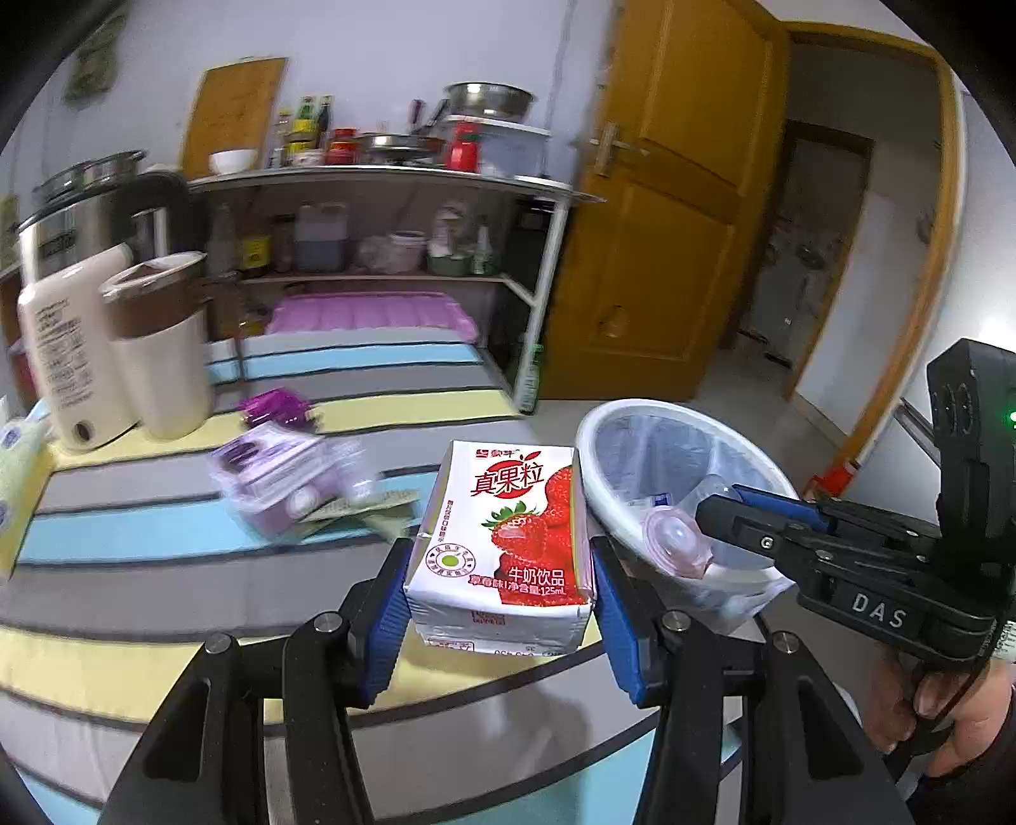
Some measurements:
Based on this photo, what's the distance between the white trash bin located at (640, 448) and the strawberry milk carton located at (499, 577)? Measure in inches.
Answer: 14.3 in
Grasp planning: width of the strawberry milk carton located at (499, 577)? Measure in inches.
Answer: 2.0 in
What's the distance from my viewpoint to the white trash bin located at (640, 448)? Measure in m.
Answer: 0.427 m
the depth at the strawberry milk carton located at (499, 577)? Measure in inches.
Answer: 4.0 in
